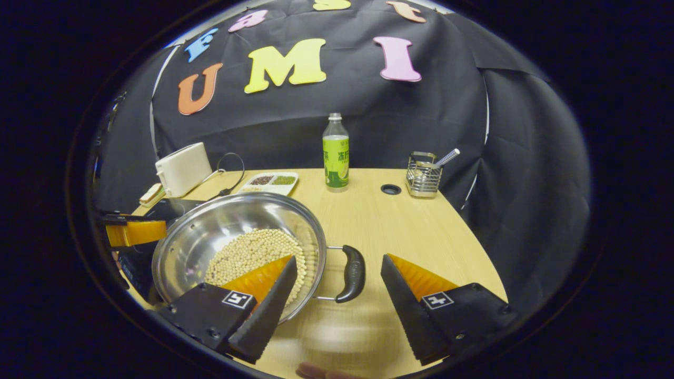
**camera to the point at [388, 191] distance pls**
43.1 centimetres, roughly.

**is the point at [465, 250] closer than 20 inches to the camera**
yes

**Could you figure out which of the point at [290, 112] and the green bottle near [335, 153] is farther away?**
I think the point at [290, 112].

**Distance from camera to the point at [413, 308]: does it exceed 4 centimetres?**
yes

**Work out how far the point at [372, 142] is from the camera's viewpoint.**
The depth is 63.7 centimetres.

